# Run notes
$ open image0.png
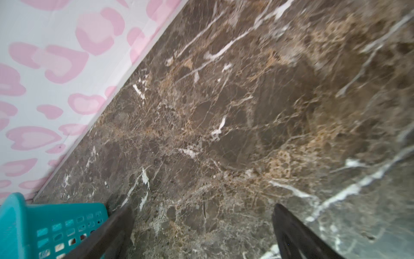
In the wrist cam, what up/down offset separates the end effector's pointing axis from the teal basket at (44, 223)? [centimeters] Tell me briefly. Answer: I'd say 7.7 cm down.
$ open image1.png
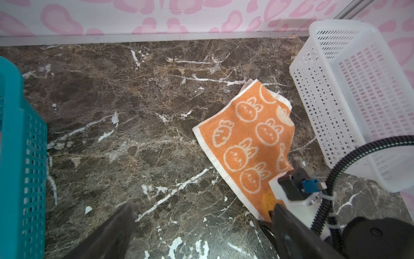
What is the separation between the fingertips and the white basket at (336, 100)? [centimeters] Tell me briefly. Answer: Roughly 35.6 cm.
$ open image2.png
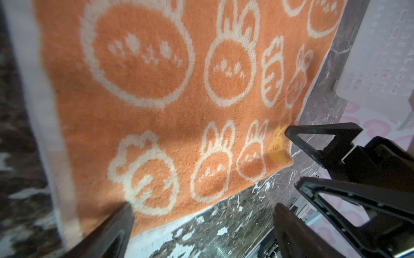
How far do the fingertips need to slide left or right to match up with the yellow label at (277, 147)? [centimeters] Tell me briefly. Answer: 10.8 cm to the right, approximately.
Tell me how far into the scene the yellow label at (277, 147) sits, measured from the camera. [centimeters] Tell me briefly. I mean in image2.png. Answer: About 20.2 cm from the camera.
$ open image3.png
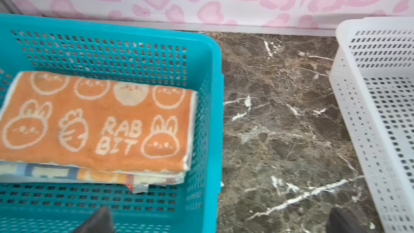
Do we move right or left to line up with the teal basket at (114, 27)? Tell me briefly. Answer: That's left.
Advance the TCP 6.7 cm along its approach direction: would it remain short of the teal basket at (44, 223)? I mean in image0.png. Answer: No.
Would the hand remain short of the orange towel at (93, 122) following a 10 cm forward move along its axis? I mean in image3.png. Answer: Yes.
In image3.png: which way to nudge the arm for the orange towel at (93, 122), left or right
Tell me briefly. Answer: That's left.
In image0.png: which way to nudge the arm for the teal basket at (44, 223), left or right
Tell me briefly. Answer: Left, I think.
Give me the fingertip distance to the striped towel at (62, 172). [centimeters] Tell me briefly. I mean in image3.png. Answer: Roughly 27.7 cm.
